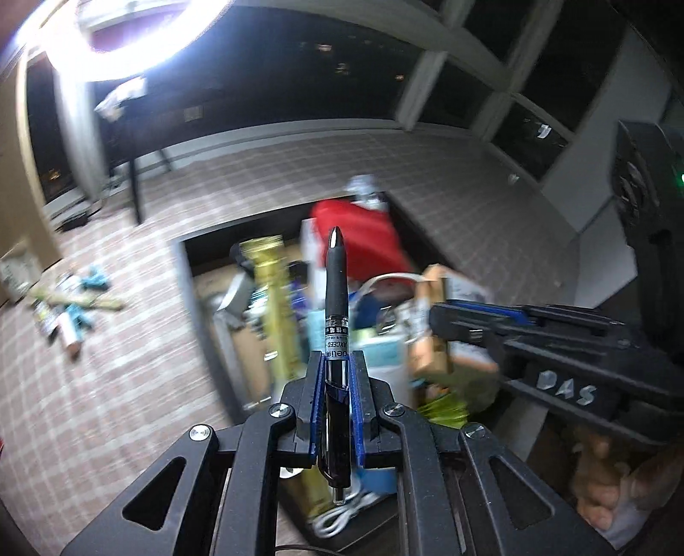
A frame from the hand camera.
Which object lies further away from the lens, pixel x=381, y=257 or pixel x=305, y=157?
pixel x=305, y=157
i need the depth for pixel x=534, y=416
[centimetres]
28.9 centimeters
Does pixel x=472, y=92 sit beyond the 200 centimeters mark from the camera?
no
Would you say pixel x=233, y=94 is behind pixel x=380, y=384, depth-wise, from the camera's view?
yes
